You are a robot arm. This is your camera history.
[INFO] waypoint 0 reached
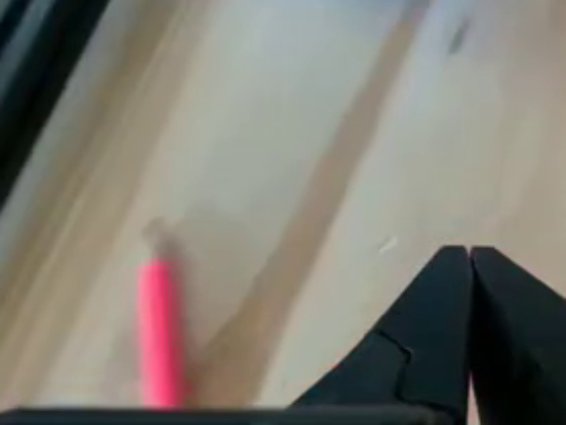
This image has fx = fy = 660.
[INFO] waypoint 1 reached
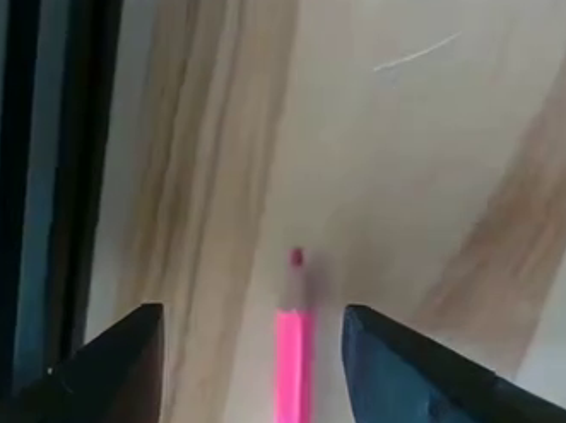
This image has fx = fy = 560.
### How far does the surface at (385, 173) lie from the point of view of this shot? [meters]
about 0.11 metres

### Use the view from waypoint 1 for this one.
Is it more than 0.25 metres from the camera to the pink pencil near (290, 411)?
no

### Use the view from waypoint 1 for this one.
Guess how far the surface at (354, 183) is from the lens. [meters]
about 0.11 metres

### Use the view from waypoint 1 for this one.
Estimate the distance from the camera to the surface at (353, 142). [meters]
about 0.11 metres

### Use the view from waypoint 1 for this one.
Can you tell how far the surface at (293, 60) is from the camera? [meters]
about 0.11 metres

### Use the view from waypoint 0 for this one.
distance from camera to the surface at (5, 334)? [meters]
about 0.21 metres

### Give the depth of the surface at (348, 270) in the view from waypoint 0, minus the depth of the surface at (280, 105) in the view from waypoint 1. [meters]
0.07 metres

